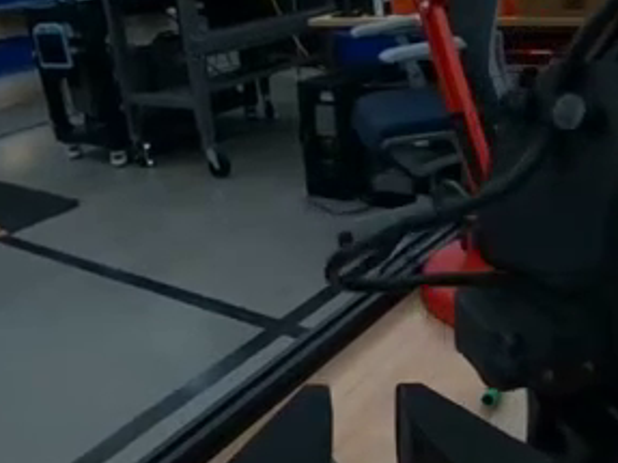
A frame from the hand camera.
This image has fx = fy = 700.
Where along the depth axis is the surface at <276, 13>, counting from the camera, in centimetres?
428.6
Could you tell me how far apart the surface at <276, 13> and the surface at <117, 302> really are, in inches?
92.5
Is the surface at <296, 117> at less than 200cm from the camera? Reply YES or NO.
NO.
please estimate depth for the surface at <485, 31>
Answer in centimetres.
225.8
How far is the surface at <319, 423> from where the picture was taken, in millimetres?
86
